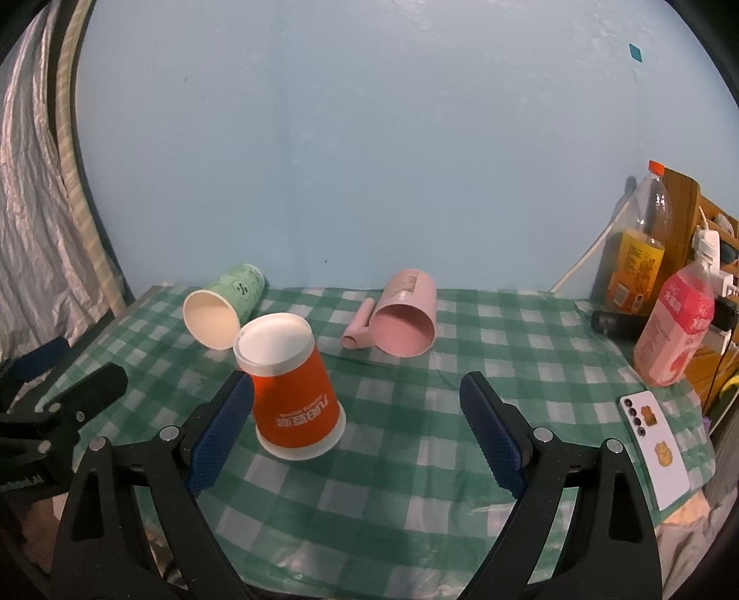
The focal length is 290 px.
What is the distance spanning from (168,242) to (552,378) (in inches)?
26.11

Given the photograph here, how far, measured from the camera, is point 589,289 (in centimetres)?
38.2

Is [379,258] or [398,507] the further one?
[379,258]

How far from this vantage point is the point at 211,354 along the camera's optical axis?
333 millimetres

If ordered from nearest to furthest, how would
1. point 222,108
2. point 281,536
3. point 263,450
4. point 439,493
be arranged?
point 281,536, point 439,493, point 263,450, point 222,108

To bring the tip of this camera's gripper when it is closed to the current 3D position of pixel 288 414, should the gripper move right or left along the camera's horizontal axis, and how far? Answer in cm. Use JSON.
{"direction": "left", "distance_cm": 5.3}

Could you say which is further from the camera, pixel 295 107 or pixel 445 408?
pixel 295 107

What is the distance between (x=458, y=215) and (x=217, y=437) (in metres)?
0.386

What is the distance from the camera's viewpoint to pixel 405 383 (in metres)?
0.290

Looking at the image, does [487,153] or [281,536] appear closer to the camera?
[281,536]

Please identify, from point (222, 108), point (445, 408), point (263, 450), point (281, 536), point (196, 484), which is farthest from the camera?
point (222, 108)

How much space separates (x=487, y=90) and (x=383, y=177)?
0.194m

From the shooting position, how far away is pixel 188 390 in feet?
0.913

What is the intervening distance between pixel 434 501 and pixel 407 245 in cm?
33.2

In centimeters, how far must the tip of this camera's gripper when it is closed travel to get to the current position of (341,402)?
15.9

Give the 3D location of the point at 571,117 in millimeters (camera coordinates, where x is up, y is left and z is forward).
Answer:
(255, -298, 253)

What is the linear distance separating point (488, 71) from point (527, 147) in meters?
0.117

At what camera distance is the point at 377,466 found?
21.1cm

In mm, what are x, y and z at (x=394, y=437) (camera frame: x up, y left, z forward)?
(-124, -32, 235)

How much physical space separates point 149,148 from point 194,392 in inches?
17.33

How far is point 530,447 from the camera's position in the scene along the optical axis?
6.2 centimetres

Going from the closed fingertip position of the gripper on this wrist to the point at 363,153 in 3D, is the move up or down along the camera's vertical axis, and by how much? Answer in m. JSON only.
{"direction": "up", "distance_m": 0.232}

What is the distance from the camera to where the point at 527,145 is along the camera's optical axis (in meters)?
0.297

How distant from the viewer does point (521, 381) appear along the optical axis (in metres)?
0.273

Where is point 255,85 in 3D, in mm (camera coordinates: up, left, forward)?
(306, 147, 302)

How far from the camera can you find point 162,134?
34.8 centimetres

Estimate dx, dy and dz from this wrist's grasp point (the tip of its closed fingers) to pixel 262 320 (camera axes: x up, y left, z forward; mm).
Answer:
(21, 76, 85)
